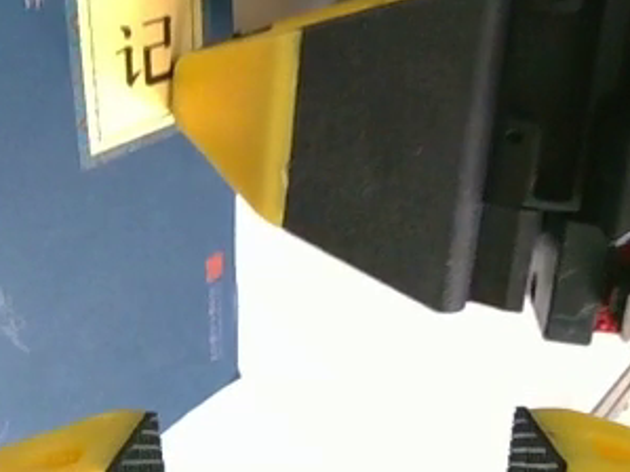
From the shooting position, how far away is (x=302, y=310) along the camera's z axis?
262 millimetres

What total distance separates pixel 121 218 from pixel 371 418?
6.97 inches

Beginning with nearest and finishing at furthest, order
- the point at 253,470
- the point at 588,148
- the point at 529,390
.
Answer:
1. the point at 588,148
2. the point at 253,470
3. the point at 529,390

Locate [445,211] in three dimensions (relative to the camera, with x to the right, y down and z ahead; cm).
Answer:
(2.2, -0.4, 14.0)

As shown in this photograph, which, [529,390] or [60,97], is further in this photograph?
[529,390]

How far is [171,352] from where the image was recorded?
0.215 meters

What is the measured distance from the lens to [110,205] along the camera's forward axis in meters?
0.180

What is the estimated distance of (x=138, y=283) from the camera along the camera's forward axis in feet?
0.643

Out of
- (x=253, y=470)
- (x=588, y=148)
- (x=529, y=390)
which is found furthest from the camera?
(x=529, y=390)

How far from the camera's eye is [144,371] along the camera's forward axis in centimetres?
20.9

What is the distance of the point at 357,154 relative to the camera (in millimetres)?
142

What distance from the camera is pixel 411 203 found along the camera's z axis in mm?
142

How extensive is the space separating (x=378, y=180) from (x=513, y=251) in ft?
0.086

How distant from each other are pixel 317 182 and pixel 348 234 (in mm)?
11

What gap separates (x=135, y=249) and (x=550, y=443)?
0.127 metres

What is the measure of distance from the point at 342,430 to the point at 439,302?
0.584 ft

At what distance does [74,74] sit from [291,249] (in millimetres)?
101

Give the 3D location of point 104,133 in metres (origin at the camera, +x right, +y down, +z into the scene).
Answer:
(-0.044, -0.021, 0.171)

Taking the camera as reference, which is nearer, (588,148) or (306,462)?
(588,148)

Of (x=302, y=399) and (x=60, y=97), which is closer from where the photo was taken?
(x=60, y=97)

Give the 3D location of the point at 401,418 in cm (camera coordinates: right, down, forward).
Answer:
(3.6, 7.6, 35.8)

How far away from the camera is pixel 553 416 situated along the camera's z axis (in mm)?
89

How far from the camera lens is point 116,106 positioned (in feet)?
0.560
